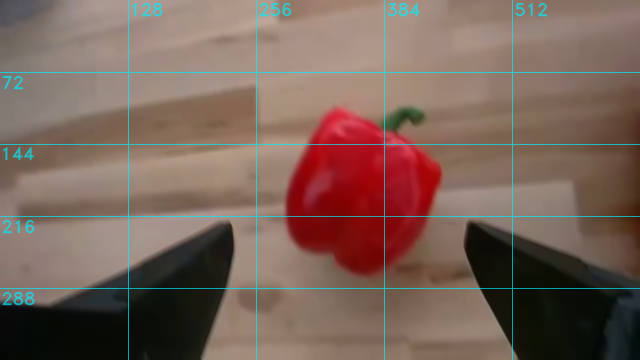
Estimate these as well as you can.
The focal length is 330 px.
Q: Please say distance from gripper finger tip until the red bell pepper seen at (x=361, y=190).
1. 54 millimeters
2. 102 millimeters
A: 1
